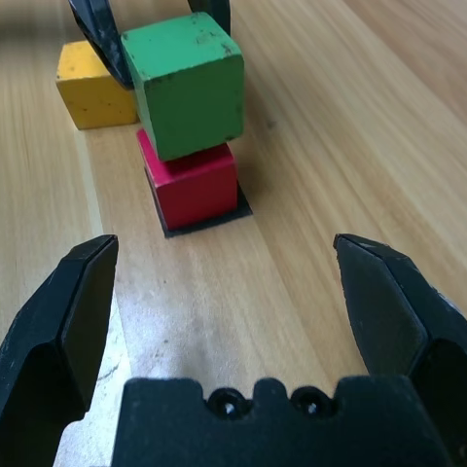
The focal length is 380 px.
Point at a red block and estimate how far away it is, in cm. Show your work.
Pixel: (190, 179)
Edge pixels: (149, 182), (235, 160)
Span in the image = √((235 − 149)² + (182 − 160)²) = 89 px
Actual span ≈ 4.1 cm
Distance = focal length × actual span / span in the image = 380 × 4.1 / 89 = 17.5 cm
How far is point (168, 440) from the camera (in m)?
0.055
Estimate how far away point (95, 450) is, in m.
0.154
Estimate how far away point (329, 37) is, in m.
0.283
